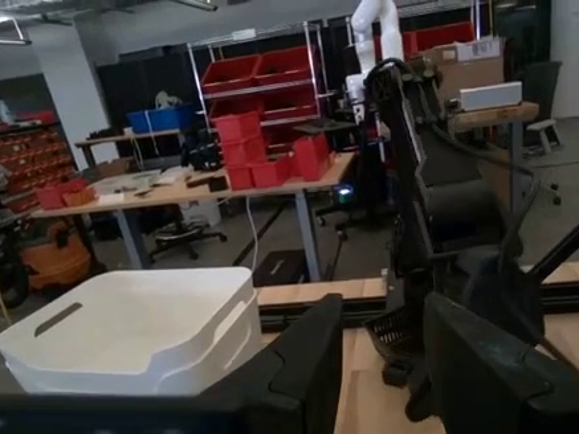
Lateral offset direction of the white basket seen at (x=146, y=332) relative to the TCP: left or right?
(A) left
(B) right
A
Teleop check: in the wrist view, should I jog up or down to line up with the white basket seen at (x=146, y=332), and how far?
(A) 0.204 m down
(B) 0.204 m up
A
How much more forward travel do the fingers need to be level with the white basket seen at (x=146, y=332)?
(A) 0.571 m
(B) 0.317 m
B
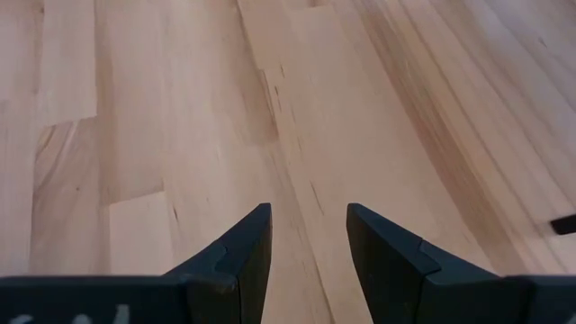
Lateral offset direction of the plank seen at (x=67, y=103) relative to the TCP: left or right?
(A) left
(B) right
A
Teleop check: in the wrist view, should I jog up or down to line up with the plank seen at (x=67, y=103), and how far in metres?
0.019 m up
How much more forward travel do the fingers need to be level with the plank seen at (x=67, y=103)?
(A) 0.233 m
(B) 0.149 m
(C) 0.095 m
B
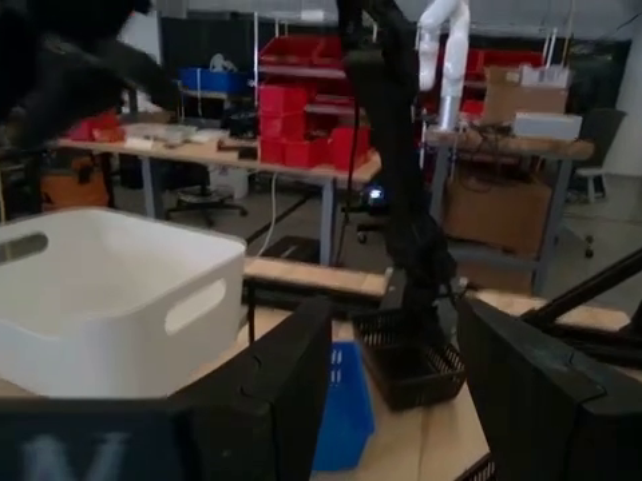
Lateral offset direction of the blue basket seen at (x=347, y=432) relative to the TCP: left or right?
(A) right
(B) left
B
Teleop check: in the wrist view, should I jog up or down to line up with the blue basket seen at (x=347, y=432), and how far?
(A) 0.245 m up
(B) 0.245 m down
B
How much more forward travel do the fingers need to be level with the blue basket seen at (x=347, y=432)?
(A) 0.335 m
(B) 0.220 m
B
